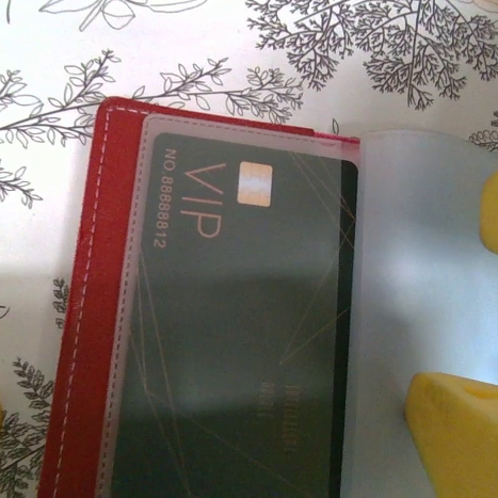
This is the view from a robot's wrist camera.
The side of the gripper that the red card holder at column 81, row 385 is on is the left.
